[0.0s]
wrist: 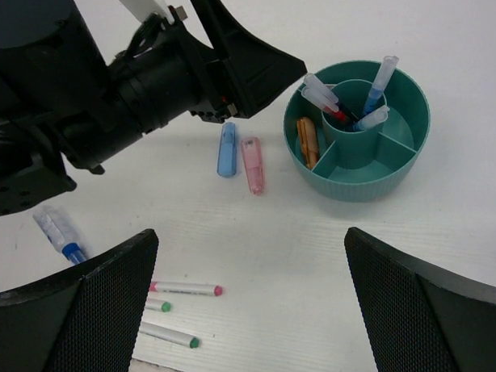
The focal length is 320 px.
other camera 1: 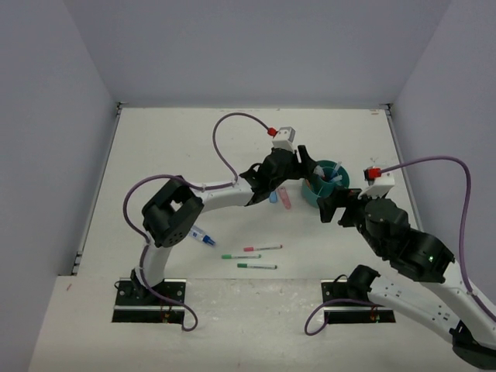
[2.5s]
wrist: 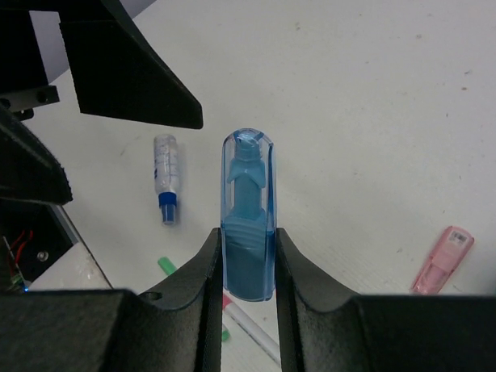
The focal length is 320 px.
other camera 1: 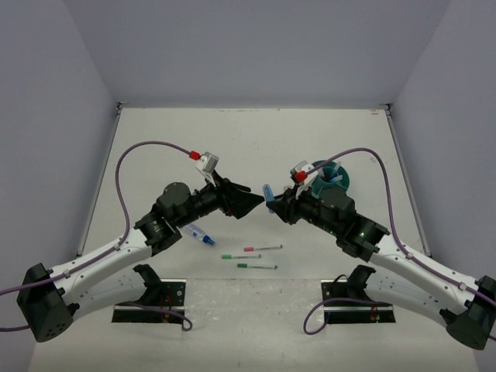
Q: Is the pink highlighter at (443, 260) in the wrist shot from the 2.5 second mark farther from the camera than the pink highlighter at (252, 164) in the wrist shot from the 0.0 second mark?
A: No.
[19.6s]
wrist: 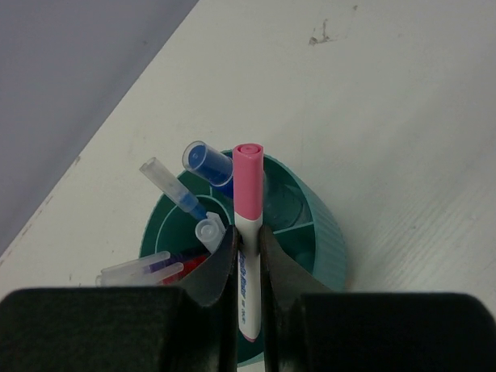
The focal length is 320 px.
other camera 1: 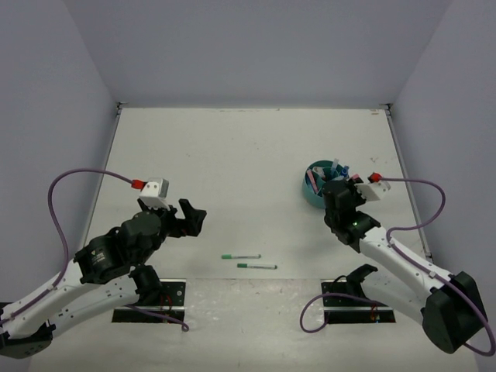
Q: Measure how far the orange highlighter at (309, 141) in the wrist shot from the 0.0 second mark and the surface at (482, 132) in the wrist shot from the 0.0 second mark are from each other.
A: Around 0.214m.
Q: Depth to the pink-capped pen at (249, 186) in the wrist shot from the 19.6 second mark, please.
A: Around 0.133m.
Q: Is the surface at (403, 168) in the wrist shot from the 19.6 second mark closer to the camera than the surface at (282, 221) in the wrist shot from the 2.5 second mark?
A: Yes.
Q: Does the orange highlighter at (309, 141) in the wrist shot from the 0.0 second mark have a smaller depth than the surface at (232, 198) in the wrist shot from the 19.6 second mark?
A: No.
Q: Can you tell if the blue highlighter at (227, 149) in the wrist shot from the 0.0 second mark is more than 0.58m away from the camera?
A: No.
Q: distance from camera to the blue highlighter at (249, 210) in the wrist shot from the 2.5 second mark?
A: Around 0.129m.
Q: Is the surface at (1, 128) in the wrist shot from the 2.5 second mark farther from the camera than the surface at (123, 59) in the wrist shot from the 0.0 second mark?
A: No.
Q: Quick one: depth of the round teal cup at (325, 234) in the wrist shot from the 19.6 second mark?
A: Around 0.198m.
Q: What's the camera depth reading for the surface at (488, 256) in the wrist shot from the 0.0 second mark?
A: Around 0.337m.
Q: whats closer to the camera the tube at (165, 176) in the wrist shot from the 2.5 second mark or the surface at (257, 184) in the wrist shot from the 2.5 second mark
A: The surface at (257, 184) in the wrist shot from the 2.5 second mark.
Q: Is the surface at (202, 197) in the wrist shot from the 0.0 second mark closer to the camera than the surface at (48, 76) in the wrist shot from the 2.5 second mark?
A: Yes.
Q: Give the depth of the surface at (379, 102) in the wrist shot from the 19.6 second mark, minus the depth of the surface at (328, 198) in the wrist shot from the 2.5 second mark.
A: -0.079m.
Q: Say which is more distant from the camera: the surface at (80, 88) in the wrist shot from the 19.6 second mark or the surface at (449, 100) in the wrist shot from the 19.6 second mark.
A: The surface at (80, 88) in the wrist shot from the 19.6 second mark.
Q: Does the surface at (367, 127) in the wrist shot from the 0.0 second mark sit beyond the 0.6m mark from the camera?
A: No.
